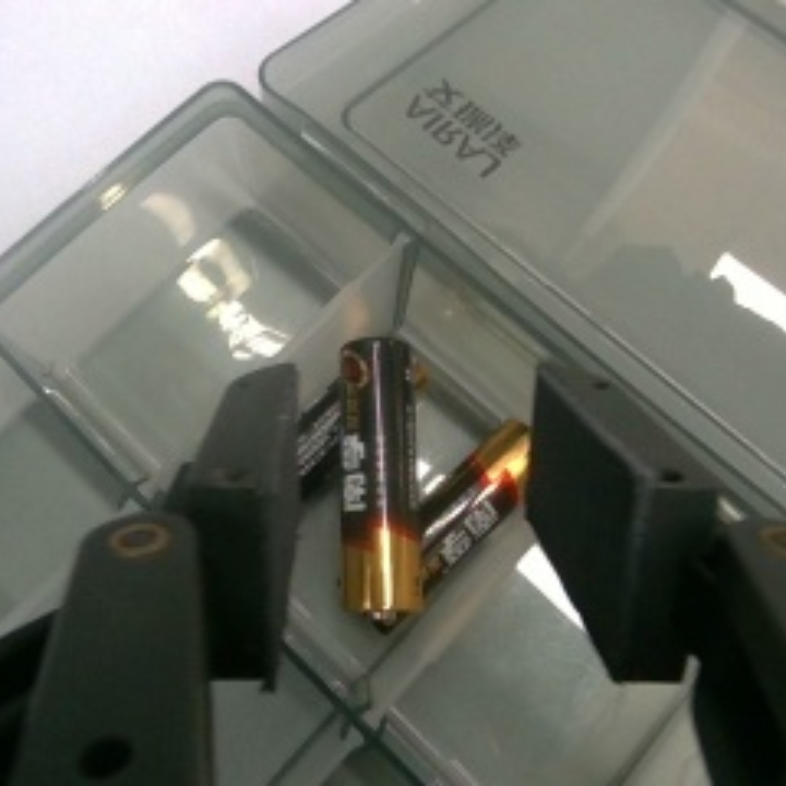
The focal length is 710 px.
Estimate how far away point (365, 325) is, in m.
0.14
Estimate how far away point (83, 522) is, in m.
0.15
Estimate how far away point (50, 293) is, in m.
0.14
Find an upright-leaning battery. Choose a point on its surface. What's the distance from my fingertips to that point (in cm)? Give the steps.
Where the fingertips would meet: at (405, 433), depth ≈ 11.2 cm
Upright-leaning battery: at (378, 476), depth ≈ 13.2 cm
Forward = object depth − fingertip depth = 13.2 − 11.2 = 2.0 cm
Right of the fingertips ≈ -0.3 cm
Down from the fingertips ≈ 0.9 cm
Straight-line distance = √(forward² + right² + down²) = √(2.0² + (-0.3)² + 0.9²) = 2.2 cm
